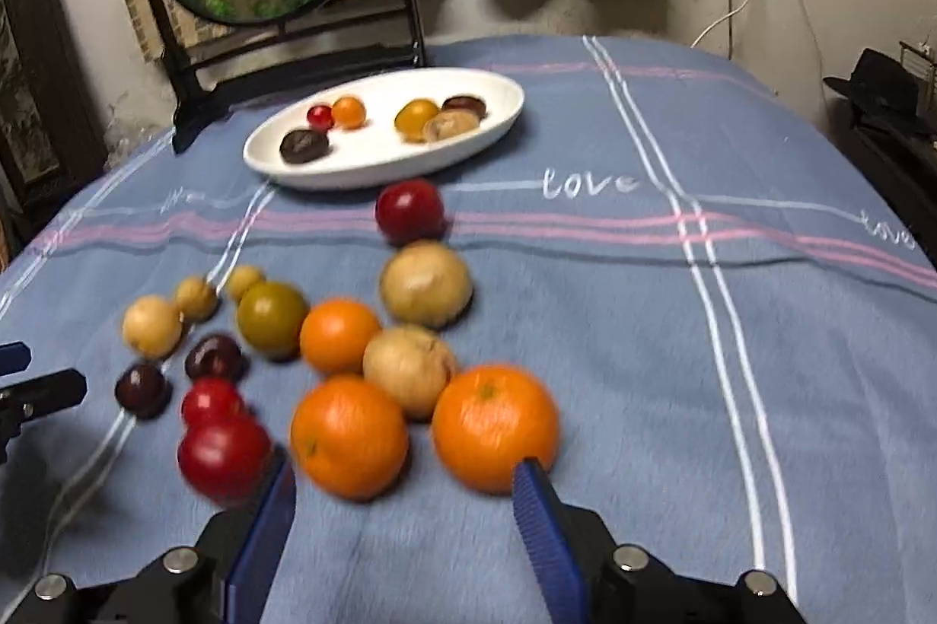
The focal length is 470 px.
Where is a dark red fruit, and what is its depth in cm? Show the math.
Pixel: (410, 211)
Edges: (376, 218), (443, 205)
Size in the image = √((443 - 376)² + (218 - 205)²) = 68 px
Physical size ≈ 4.0 cm
Distance = focal length · physical size / size in the image = 470 · 4.0 / 68 = 27.6 cm
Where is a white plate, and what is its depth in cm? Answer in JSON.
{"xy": [402, 160], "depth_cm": 29.6}
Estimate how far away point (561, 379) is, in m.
0.19
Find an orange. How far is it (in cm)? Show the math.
Pixel: (495, 418)
Edges: (441, 460), (549, 394)
Size in the image = √((549 - 441)² + (460 - 394)²) = 127 px
Physical size ≈ 4.3 cm
Distance = focal length · physical size / size in the image = 470 · 4.3 / 127 = 15.9 cm
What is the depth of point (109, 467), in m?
0.21
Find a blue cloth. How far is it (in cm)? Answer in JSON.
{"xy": [765, 373], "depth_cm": 16.8}
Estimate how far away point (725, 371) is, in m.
0.17
